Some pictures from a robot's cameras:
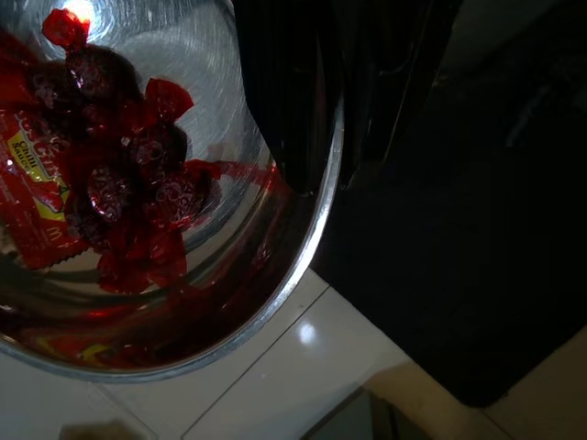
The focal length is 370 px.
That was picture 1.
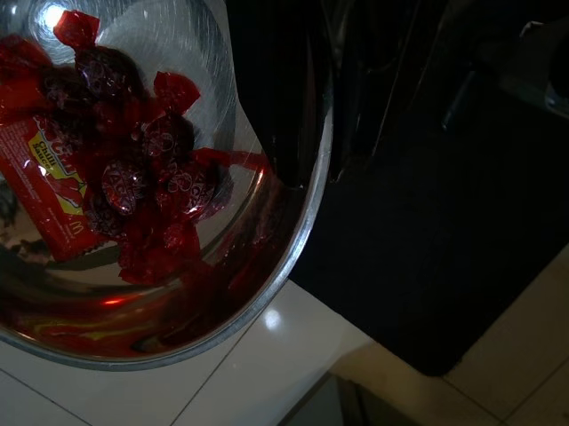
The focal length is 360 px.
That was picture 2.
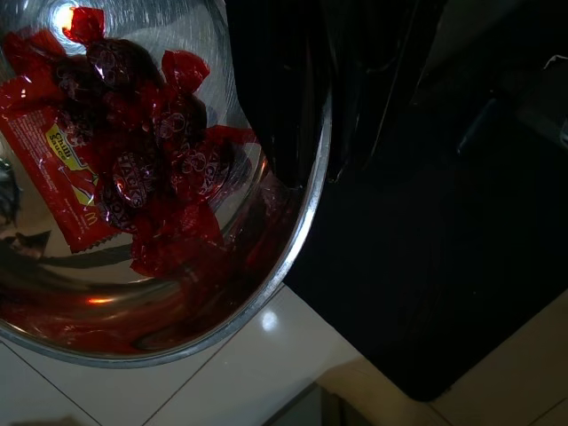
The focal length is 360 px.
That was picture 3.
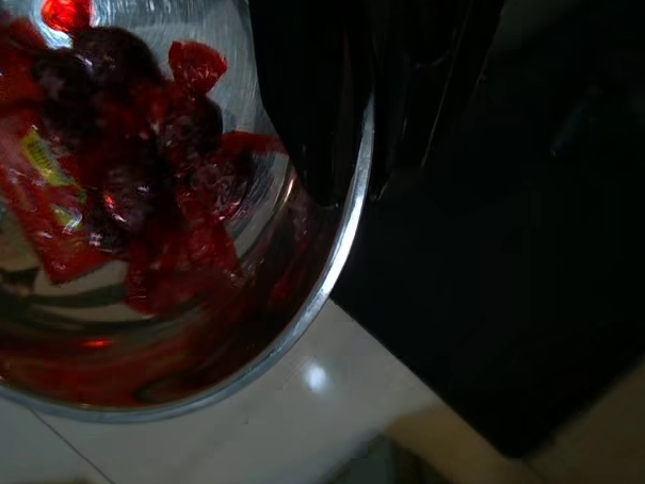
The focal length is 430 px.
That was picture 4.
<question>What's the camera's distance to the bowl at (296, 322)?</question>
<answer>Depth: 10.5 cm.</answer>
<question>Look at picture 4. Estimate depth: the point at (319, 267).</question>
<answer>That's 10.7 cm.</answer>
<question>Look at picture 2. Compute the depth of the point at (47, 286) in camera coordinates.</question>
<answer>The point at (47, 286) sits about 16.2 cm away.</answer>
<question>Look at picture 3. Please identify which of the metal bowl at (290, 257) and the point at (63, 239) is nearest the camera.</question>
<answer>The metal bowl at (290, 257) sits closer.</answer>
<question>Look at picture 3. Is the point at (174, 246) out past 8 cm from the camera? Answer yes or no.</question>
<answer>Yes.</answer>
